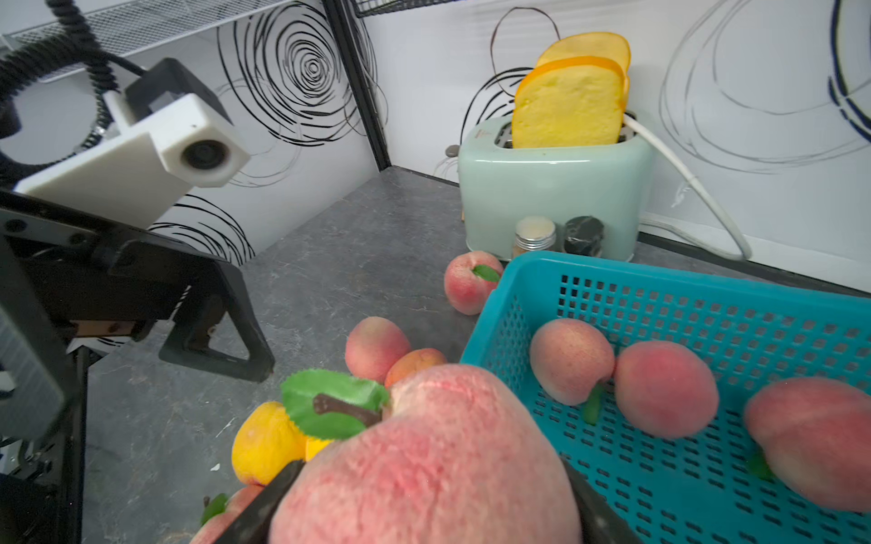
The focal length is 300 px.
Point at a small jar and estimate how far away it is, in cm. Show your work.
Pixel: (536, 229)
Opposite edges: (515, 236), (555, 236)
Size in the image = 555 - 515 = 40 px
Real size: about 4.1 cm
Depth = focal length * real size / size in the image = 300 * 4.1 / 40 = 30.8 cm
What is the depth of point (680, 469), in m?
0.25
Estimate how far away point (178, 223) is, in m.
0.60
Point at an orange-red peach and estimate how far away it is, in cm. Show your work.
Pixel: (467, 288)
Opposite edges: (453, 306), (487, 253)
Size in the image = sqrt((487 - 453)^2 + (306 - 253)^2) = 63 px
Real size: about 7.7 cm
Depth = focal length * real size / size in the image = 300 * 7.7 / 63 = 36.7 cm
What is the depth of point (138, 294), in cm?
17.6
